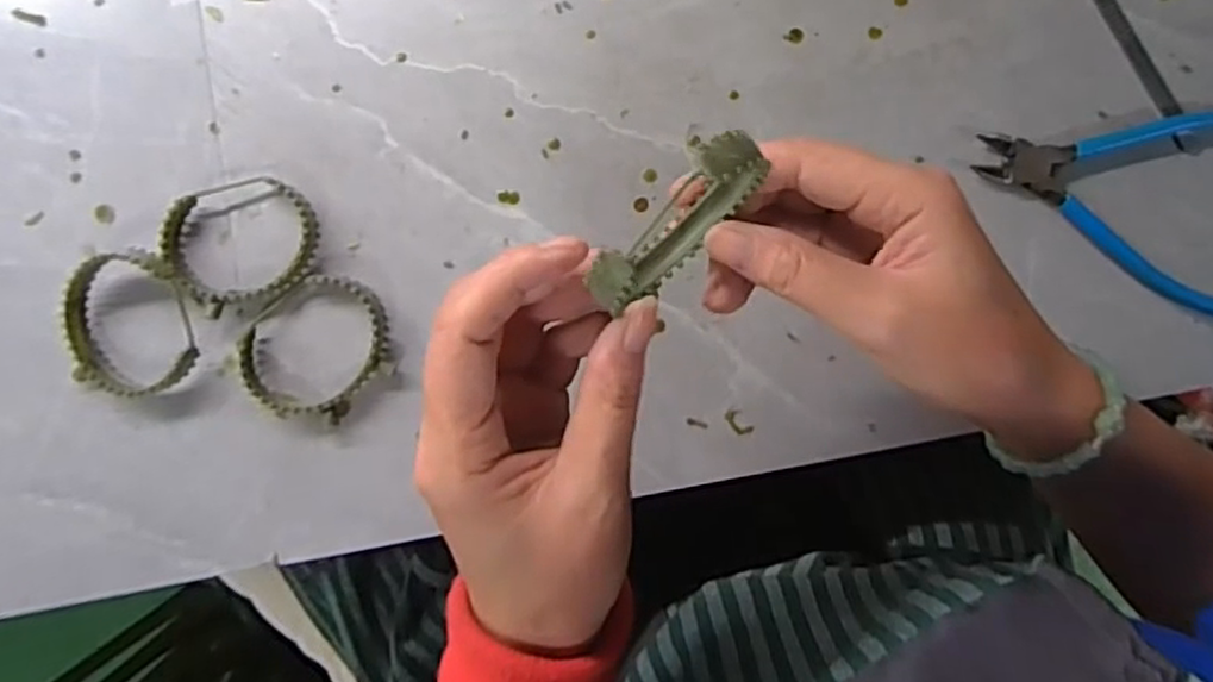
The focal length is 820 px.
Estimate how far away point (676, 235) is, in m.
0.245
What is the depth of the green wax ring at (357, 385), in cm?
38.9
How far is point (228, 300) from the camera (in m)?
0.380
